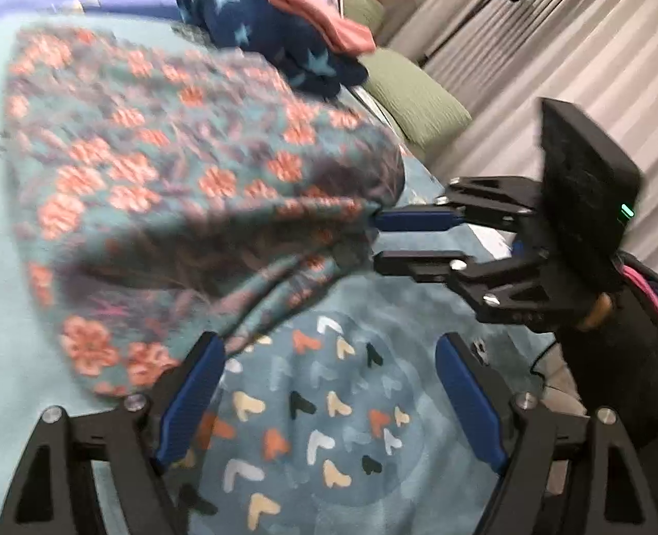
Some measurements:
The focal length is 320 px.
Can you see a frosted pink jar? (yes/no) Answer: no
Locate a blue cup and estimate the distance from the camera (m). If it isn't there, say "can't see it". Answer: can't see it
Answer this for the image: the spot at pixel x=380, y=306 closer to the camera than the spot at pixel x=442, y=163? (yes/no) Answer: yes
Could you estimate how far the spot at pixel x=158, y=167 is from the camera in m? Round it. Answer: around 0.13 metres
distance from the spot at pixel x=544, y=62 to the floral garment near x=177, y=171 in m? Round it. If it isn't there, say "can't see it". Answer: around 1.62 metres
